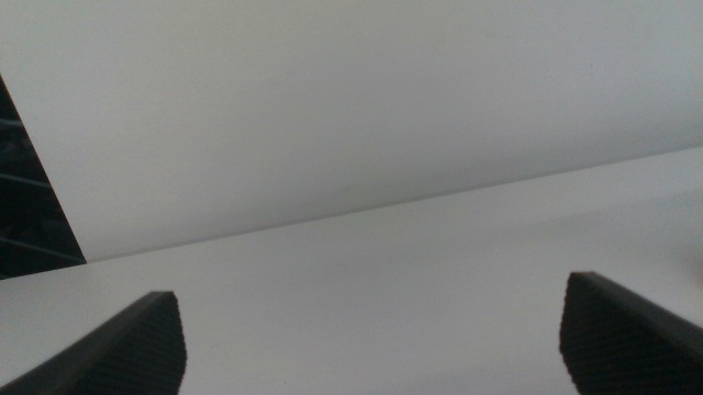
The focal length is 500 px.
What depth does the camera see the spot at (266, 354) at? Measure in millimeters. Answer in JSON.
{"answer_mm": 403}
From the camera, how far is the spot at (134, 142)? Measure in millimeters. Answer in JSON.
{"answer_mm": 576}
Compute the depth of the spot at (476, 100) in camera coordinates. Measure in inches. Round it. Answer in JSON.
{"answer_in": 25}
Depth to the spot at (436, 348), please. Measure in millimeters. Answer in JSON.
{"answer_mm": 383}
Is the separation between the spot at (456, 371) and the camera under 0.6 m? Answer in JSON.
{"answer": true}
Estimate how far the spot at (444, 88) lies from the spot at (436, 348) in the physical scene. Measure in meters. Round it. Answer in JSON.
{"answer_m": 0.34}
